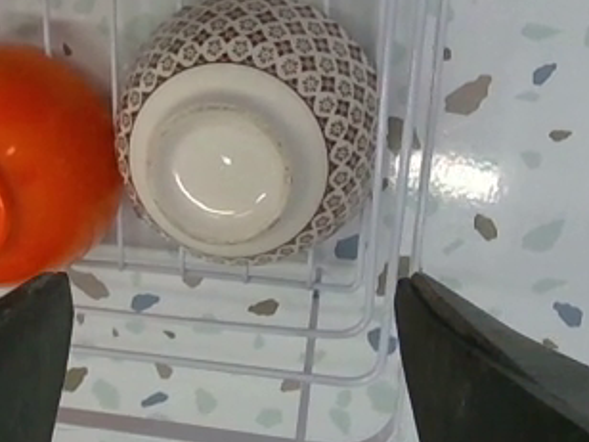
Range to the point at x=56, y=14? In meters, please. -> approx. 0.336 m
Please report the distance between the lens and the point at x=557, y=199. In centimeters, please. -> approx. 34.3 cm
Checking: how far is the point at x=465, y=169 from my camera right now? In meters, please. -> approx. 0.342 m
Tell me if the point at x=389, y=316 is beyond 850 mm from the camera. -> no
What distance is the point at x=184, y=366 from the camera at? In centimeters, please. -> approx. 39.4 cm
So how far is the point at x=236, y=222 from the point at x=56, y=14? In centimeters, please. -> approx. 14.4 cm
